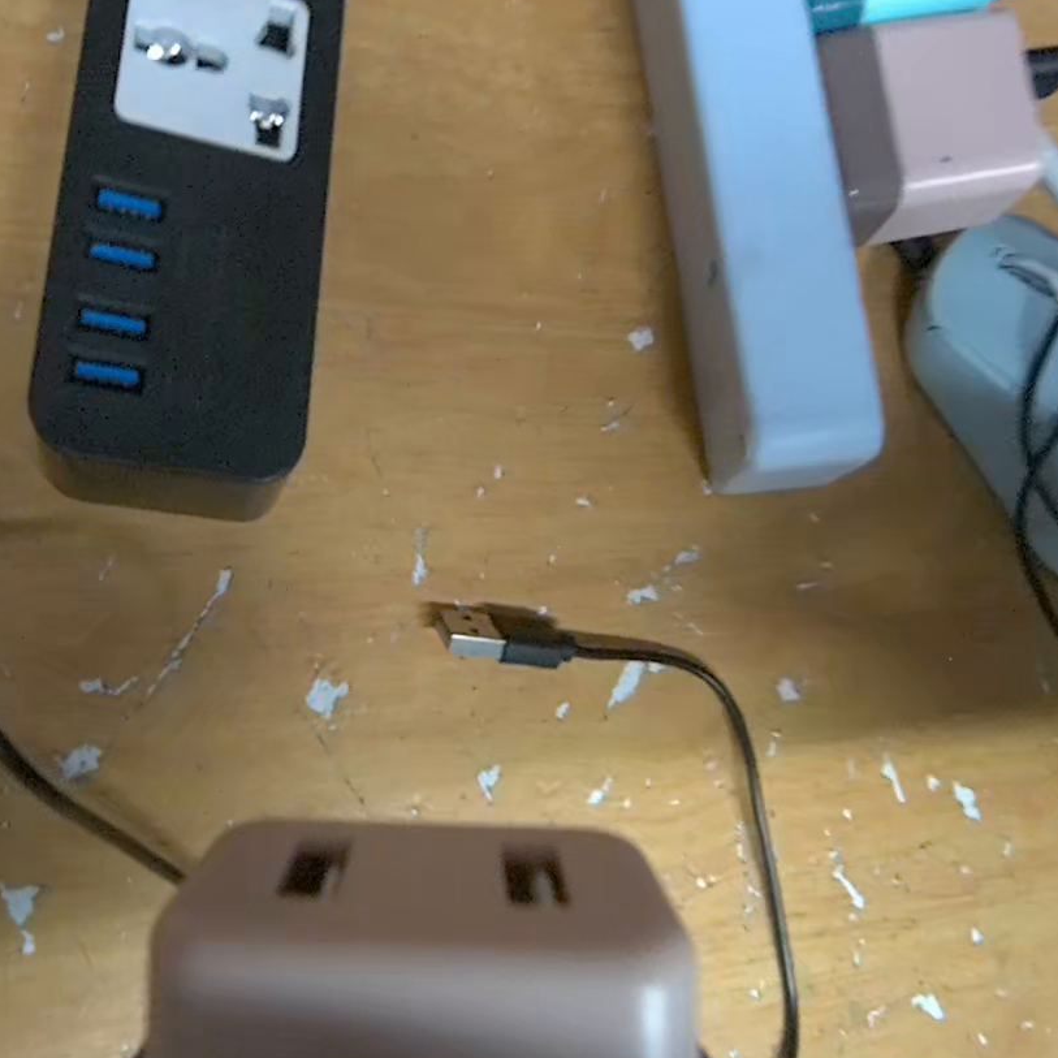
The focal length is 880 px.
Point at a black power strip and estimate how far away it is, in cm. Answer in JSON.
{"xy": [175, 358], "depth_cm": 15.6}
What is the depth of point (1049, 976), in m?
0.23
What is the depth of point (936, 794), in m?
0.23
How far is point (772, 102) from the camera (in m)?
0.19
